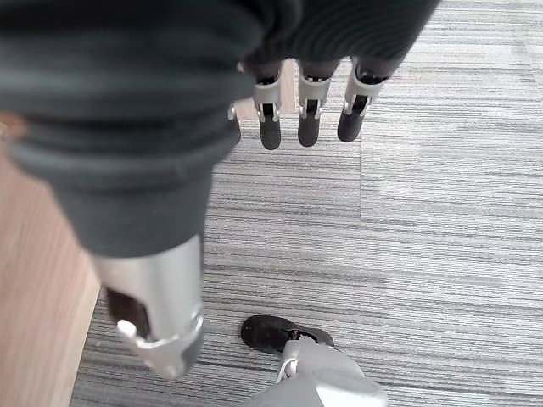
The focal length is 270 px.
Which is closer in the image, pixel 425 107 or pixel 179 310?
pixel 179 310

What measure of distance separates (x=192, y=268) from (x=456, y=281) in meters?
0.598

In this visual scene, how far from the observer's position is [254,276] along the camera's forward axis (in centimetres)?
54.7

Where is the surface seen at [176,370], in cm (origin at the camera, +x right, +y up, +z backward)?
(-2.9, -5.4, -9.5)

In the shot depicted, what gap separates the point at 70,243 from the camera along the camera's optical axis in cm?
59.4

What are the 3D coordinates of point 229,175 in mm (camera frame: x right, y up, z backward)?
(-69, 97, -615)

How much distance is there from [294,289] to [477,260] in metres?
0.356

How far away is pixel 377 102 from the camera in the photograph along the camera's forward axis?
0.638 meters

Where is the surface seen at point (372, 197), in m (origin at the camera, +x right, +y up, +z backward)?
(0.241, 0.041, -0.574)

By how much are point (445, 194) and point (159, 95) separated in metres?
0.656

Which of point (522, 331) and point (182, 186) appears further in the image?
point (522, 331)

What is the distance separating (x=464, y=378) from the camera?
1.536ft

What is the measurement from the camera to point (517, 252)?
518 millimetres

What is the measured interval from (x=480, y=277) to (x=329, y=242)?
28.5 centimetres

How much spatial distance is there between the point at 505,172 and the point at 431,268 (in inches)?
10.67

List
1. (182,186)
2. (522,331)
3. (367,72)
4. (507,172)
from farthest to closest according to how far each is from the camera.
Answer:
(507,172) → (522,331) → (367,72) → (182,186)

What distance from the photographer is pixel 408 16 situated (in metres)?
0.071

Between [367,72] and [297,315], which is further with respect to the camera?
[297,315]

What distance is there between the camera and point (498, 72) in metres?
0.634

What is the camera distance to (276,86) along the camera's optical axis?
143mm

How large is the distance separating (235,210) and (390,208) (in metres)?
0.329

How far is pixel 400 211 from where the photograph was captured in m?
0.560

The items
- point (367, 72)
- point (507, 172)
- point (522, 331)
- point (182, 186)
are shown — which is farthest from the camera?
point (507, 172)
